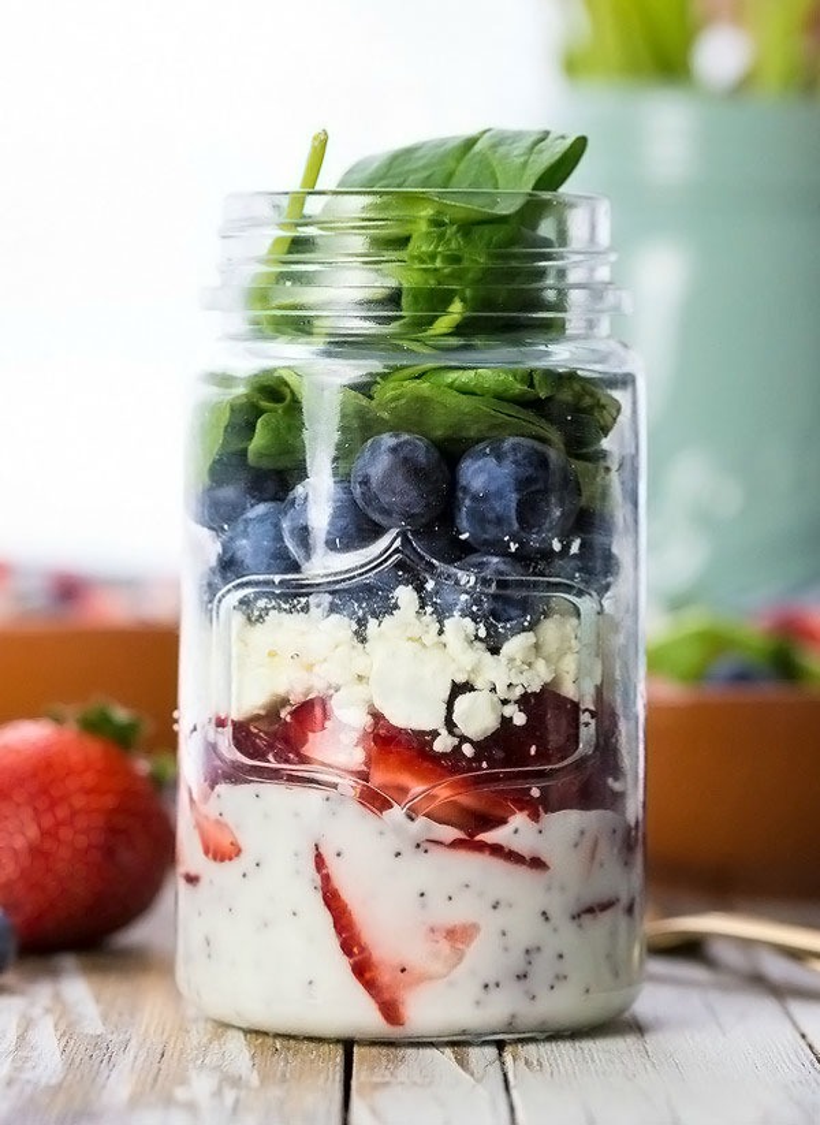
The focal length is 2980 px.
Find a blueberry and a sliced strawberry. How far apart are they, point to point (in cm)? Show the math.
Blueberry: pixel (515, 496), depth ~ 46.3 cm
Sliced strawberry: pixel (357, 947), depth ~ 47.3 cm
Gap across the image ~ 7.5 cm
Depth gap = 47.3 - 46.3 = 1.0 cm
Straight-line distance = sqrt(gap across the image**2 + depth gap**2) = sqrt(7.5**2 + 1.0**2) = 7.6 cm
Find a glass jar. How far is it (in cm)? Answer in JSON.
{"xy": [410, 622], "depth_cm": 46.7}
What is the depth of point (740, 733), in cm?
59.8
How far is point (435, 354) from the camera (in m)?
0.476
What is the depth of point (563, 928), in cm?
47.9
